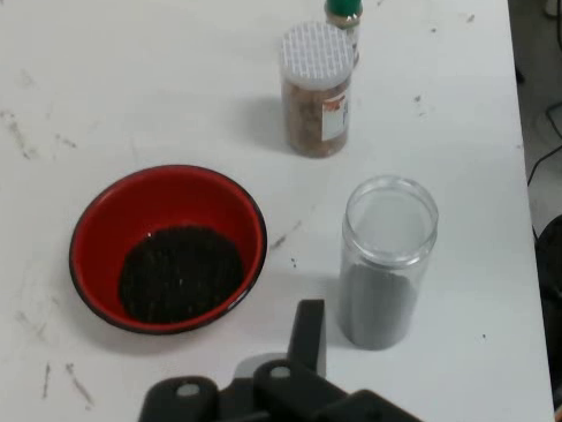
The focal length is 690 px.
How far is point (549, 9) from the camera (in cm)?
155.4
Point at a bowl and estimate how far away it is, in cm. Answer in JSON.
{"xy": [169, 190], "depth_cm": 61.7}
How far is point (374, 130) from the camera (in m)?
0.711
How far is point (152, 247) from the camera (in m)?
0.619
